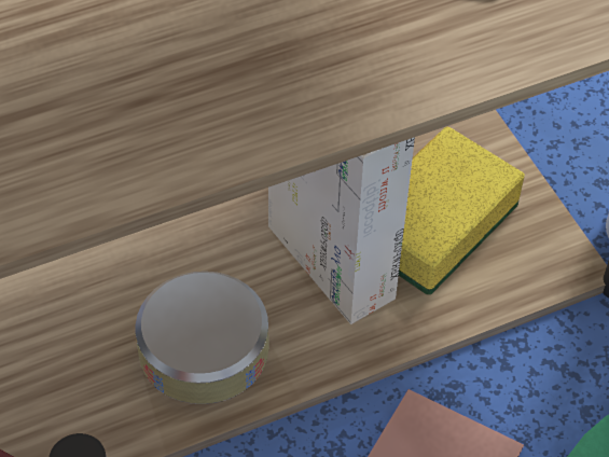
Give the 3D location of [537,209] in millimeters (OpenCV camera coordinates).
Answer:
(166, -13, 991)

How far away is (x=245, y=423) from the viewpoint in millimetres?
882

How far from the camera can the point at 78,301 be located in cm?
93.7

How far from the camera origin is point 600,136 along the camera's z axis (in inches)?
41.21

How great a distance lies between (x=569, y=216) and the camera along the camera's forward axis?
988mm

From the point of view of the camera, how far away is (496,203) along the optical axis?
37.38 inches

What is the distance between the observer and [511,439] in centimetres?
88.4

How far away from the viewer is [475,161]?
0.970m

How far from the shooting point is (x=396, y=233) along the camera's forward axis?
877mm

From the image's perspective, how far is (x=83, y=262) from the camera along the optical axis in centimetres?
95.6

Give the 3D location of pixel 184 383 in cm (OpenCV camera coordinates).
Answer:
(-7.5, 9.6, 86.6)

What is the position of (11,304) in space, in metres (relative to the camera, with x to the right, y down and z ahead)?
(-0.197, 0.051, 0.934)
